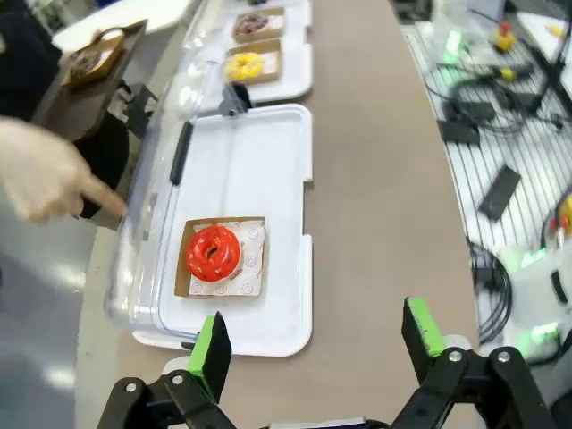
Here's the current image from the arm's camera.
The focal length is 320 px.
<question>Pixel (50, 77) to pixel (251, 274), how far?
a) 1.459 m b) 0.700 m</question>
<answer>b</answer>
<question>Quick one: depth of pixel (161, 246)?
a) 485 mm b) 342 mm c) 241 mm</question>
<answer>b</answer>
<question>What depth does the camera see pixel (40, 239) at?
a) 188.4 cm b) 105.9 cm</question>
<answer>a</answer>
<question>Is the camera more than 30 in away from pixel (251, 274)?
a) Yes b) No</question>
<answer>b</answer>
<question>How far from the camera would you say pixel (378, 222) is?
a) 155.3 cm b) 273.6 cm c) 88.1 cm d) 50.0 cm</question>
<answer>d</answer>
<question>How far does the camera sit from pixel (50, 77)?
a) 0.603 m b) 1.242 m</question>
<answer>a</answer>
